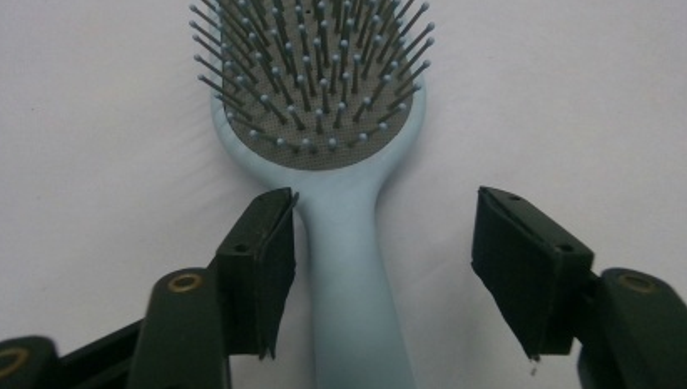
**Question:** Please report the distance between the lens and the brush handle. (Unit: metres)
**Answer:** 0.086 m

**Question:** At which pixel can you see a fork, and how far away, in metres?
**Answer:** not in frame

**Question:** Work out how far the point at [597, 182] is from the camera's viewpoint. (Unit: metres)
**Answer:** 0.127 m

